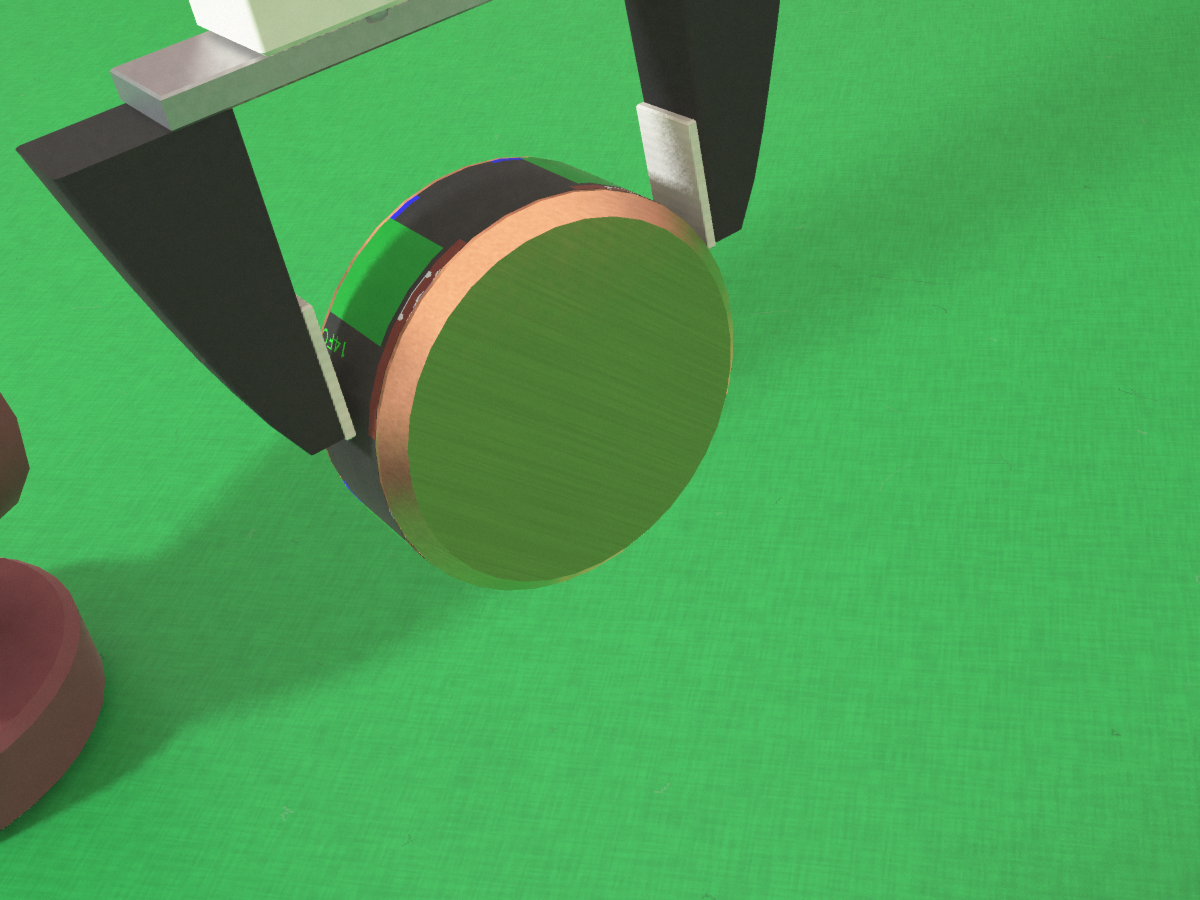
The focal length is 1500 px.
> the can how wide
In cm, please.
8.6 cm
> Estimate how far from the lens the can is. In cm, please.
28.4 cm
